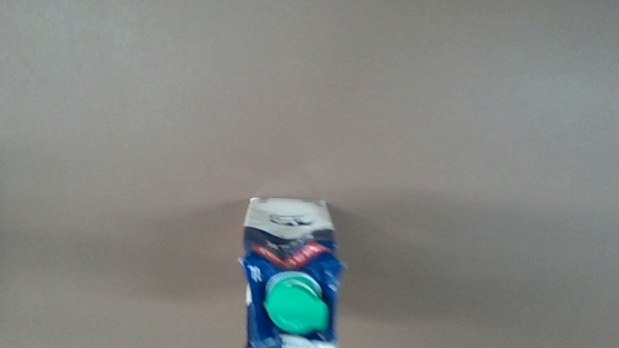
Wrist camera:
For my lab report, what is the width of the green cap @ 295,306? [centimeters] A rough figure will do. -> 3 cm
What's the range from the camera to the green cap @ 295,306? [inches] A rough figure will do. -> 10 in
